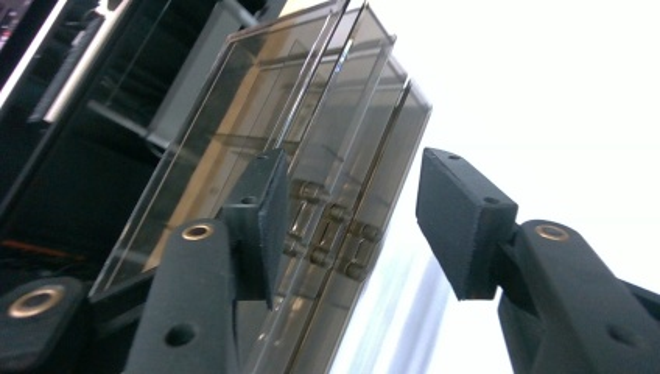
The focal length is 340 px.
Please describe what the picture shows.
The picture shows two dark gripper fingers in front of tilted, smoky transparent plastic panels, with a bright white area on the right and a dark area on the left.

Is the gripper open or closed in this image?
The gripper is open.

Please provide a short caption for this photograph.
Gripper near transparent plastic panels

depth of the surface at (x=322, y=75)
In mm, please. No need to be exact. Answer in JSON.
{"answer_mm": 173}

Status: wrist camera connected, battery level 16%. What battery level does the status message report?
16%

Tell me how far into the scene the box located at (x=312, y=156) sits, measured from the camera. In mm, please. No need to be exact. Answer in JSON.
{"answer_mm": 175}

